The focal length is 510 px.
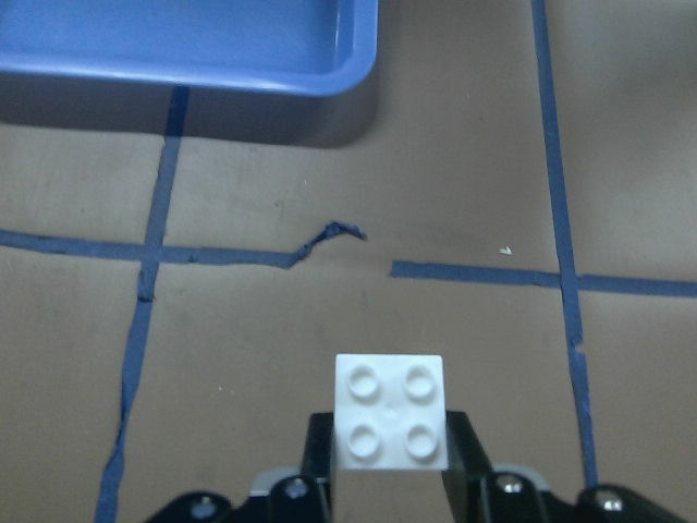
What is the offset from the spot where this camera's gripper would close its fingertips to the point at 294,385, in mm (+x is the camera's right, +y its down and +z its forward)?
(-41, 7, 105)

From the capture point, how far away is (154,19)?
0.336 m

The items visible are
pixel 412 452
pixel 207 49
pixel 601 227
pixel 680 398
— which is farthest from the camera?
pixel 207 49

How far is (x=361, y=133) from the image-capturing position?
1.043ft

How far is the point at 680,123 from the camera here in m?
0.340

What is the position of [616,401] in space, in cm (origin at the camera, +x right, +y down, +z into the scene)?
(14.5, 7.6, 27.5)

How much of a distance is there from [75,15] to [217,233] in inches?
7.28

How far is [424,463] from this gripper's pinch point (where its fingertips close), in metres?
0.019

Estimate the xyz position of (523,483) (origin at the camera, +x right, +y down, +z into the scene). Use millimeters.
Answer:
(38, 49, 112)

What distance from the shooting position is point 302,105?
321 millimetres

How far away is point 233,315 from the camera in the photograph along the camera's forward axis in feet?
0.903

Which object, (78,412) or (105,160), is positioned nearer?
(78,412)

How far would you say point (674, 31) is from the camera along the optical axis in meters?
0.367

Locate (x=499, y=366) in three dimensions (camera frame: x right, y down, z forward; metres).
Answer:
(0.081, 0.057, 0.276)

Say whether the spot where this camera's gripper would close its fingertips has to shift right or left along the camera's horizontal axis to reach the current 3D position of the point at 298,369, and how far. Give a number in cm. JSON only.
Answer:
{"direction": "left", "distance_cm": 3.9}

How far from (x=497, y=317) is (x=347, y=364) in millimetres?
157

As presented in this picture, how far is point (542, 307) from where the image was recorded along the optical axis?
0.289 m

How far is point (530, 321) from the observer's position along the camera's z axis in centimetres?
28.6

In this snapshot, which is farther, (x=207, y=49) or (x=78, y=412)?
(x=207, y=49)

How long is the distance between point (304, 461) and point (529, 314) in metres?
0.196

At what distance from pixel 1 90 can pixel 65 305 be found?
0.485ft

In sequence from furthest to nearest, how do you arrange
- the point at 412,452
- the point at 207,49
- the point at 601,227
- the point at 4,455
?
the point at 207,49 > the point at 601,227 > the point at 4,455 > the point at 412,452

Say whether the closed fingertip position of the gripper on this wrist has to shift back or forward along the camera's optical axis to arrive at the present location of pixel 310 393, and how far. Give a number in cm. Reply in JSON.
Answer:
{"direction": "forward", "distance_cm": 10.4}

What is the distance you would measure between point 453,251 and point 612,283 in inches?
3.76

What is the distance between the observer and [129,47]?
32.6 centimetres

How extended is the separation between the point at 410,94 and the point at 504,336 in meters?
0.166

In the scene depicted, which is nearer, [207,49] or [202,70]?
[202,70]
